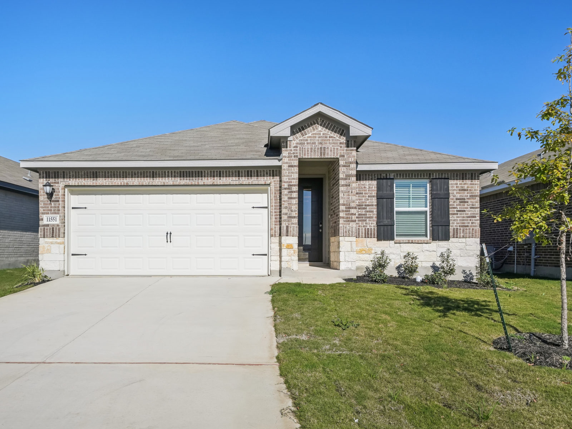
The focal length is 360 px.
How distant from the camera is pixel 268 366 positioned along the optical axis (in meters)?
4.46

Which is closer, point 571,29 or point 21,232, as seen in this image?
point 571,29

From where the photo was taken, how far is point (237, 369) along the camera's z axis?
440 cm

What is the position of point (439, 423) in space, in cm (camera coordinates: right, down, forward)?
(133, 181, 315)

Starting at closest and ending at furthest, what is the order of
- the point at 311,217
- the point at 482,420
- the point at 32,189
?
1. the point at 482,420
2. the point at 311,217
3. the point at 32,189

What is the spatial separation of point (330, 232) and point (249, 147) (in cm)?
366

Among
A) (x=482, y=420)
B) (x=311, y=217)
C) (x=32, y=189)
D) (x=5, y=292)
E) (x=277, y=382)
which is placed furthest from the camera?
(x=32, y=189)

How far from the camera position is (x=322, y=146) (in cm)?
1009

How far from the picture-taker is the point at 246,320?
624 cm

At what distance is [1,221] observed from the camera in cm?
1378

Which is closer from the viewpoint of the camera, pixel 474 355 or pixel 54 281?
pixel 474 355

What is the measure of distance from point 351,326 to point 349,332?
261 millimetres

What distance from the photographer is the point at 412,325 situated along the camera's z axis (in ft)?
19.4

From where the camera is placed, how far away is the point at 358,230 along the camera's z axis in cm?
1045

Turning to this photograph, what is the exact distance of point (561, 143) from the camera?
5.07 meters

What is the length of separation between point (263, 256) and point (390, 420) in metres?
7.15

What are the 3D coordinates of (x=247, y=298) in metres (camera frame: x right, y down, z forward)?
(-0.82, 1.77, 7.65)

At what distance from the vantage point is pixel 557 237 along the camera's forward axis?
522cm

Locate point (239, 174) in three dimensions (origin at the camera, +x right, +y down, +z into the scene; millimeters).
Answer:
(-1311, -1110, 10195)

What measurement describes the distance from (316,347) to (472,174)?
26.7ft

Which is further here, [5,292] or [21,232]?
[21,232]

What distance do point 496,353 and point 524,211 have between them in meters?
1.98

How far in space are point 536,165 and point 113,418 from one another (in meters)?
5.89
